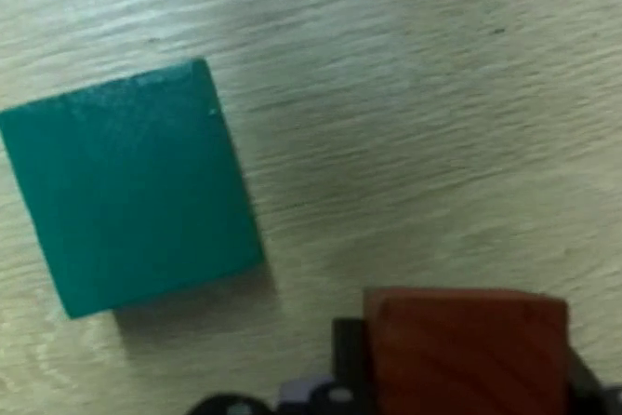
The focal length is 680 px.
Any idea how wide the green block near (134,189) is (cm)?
4.9 cm.
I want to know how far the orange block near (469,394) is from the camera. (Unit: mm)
138 mm.
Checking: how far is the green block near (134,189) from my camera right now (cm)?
15.7 cm.
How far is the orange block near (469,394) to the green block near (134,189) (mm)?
88 mm.
